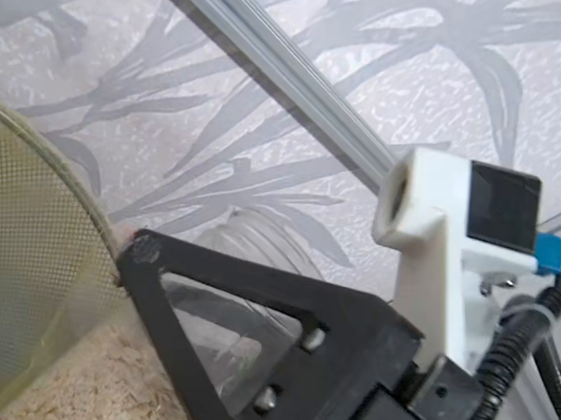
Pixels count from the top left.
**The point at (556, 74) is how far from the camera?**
26.9 inches

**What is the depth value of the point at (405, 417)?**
5.8 inches

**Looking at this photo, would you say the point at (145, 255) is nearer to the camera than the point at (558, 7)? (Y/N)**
Y

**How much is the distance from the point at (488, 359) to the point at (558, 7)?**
20.2 inches

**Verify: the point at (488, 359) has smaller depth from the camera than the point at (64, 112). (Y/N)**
Y

